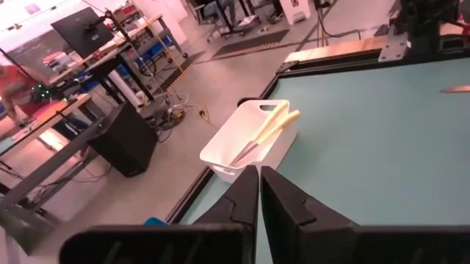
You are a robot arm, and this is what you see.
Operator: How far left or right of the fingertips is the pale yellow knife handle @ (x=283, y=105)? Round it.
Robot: Right by 3 inches
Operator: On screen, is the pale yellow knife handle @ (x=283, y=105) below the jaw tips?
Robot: No
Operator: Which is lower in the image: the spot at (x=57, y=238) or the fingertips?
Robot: The spot at (x=57, y=238)
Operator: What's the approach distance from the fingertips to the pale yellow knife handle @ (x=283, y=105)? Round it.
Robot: 16 inches
